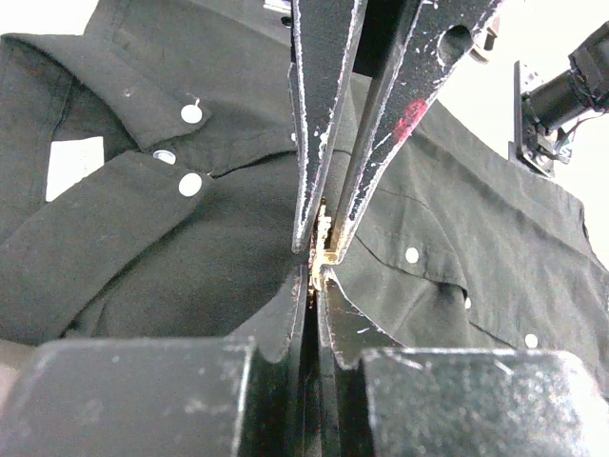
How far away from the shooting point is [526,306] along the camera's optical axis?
14.40 inches

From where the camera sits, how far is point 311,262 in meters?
0.127

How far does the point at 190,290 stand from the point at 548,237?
0.407 metres

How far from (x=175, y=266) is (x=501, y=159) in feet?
1.285

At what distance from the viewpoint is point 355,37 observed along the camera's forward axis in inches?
3.85

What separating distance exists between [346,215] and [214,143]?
146mm

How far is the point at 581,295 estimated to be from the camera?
41.8 centimetres

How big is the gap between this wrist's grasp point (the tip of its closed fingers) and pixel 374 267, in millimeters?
142

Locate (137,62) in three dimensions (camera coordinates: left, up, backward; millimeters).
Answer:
(109, 106, -233)

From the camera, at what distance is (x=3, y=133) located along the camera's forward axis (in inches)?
6.91

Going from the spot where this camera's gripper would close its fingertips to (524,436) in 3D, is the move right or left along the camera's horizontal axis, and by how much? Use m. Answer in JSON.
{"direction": "right", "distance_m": 0.016}

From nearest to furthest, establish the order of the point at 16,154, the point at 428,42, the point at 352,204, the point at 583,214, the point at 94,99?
1. the point at 428,42
2. the point at 352,204
3. the point at 16,154
4. the point at 94,99
5. the point at 583,214

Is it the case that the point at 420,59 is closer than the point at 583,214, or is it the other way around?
the point at 420,59

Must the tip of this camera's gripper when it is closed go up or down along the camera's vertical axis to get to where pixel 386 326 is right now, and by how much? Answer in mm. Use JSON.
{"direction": "down", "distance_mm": 49}

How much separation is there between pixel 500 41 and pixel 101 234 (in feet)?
1.986

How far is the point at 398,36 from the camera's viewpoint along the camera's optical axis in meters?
0.097

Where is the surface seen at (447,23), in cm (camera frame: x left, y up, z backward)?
(-3.4, 5.1, -9.1)

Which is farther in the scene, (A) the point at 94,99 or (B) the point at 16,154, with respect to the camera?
(A) the point at 94,99

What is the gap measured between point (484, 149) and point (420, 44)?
1.226 feet

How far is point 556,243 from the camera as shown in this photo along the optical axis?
1.403 ft

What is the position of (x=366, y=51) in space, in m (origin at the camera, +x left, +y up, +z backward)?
(-0.022, 0.068, -0.142)

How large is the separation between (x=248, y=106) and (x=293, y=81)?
169mm

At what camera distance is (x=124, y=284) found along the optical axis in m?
0.183

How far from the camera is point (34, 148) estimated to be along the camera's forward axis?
0.595 ft

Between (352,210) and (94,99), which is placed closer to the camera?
(352,210)

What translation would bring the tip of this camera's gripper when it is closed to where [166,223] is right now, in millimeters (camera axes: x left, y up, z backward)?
(77, 22, -49)

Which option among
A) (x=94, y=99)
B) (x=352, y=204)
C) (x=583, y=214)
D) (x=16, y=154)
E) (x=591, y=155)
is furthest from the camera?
(x=591, y=155)
